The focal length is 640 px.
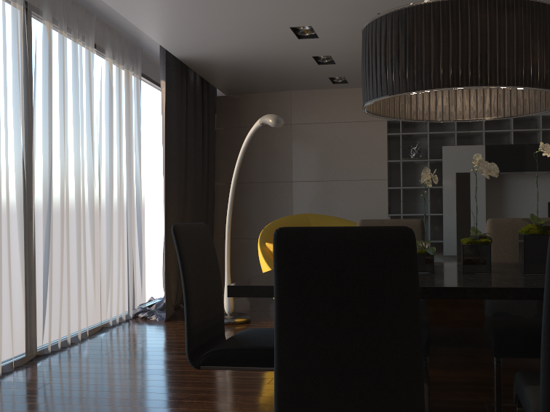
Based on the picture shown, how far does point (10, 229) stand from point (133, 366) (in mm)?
1196

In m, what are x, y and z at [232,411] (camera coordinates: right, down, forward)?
(-0.21, 1.04, 3.26)

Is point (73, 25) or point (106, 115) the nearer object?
point (73, 25)

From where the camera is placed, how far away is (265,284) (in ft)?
7.15

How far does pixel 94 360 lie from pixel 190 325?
7.46 ft

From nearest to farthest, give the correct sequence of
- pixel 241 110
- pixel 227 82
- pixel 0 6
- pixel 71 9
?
pixel 0 6
pixel 71 9
pixel 227 82
pixel 241 110

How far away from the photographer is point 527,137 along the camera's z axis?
7459 millimetres

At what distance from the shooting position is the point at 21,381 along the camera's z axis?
402 cm

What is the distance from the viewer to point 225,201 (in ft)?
26.7

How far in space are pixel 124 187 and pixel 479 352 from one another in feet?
14.8

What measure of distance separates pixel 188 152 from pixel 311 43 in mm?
2055

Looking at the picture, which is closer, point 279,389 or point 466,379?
point 279,389

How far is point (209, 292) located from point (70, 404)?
1.31 metres

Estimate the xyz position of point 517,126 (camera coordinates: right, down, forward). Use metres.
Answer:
(2.92, -0.97, 7.49)

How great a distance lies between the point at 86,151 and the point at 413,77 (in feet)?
12.5

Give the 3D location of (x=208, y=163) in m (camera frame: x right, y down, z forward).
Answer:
(-0.79, -0.52, 7.84)

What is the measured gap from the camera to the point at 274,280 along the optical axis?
171 centimetres

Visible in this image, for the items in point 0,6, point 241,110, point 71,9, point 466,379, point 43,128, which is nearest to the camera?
point 466,379

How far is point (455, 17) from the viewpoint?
2103mm

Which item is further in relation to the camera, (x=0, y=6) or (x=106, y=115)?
(x=106, y=115)

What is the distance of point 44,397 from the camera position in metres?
3.66

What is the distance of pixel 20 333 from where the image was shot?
4378 mm

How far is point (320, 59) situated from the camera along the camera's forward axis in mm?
6305
